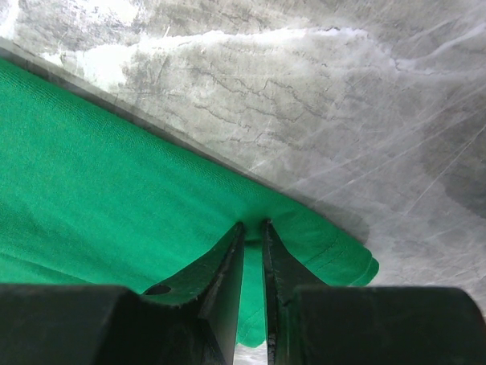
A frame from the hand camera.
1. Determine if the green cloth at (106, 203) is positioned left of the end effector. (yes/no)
yes
